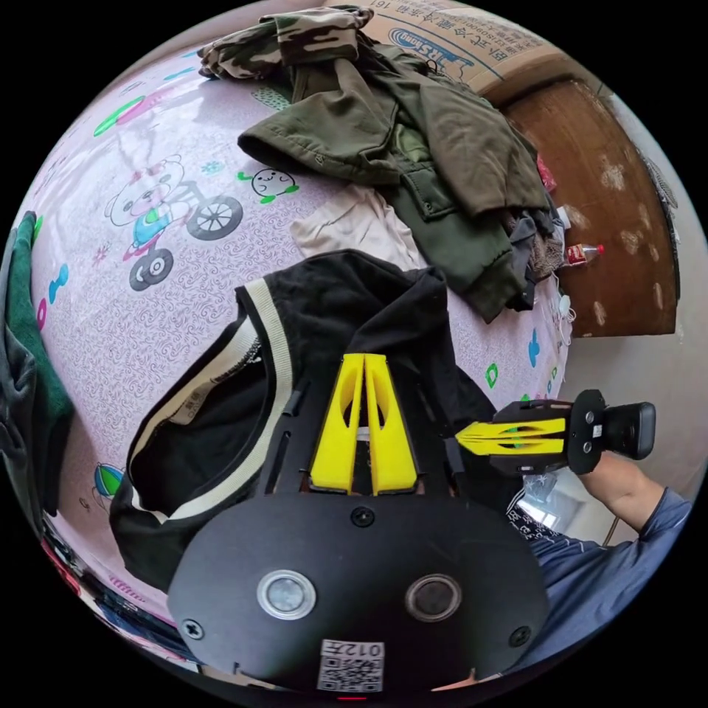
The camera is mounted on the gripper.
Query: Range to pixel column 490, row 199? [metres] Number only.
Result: 0.195
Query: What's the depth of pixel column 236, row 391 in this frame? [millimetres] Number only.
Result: 153
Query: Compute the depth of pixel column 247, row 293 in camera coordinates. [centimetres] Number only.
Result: 14.6
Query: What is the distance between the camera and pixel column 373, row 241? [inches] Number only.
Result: 8.1
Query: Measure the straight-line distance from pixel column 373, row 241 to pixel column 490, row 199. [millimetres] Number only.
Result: 186
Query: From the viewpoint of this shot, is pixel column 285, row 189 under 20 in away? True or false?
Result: True.
